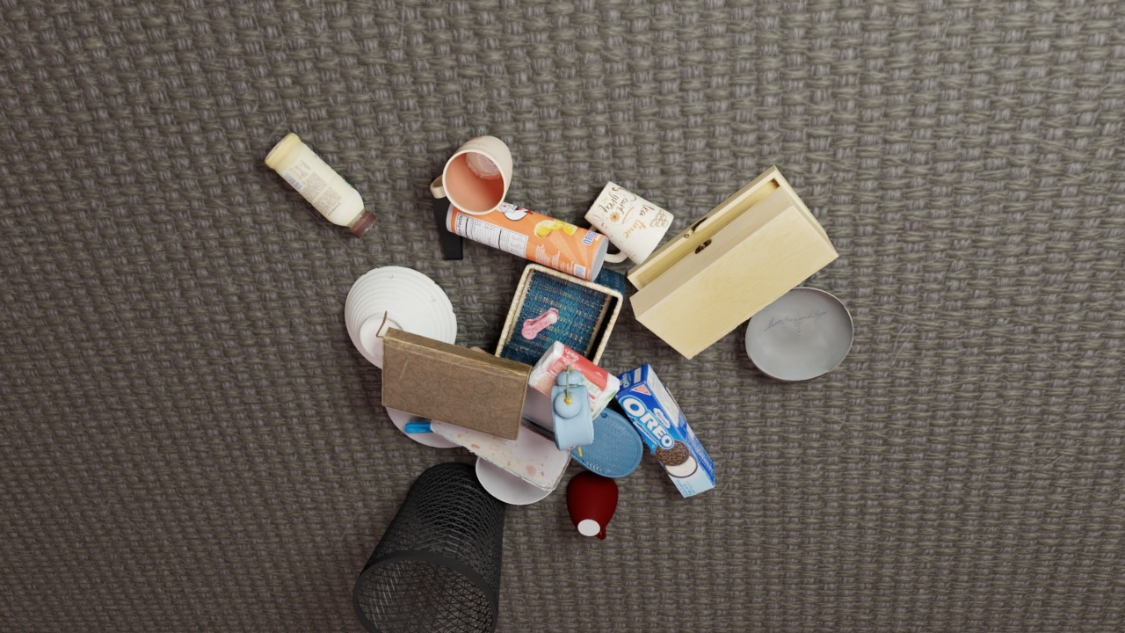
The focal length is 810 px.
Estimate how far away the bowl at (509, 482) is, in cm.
130.1
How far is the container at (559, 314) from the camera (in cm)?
116.4
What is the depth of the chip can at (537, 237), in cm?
108.2
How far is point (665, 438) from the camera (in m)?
1.220
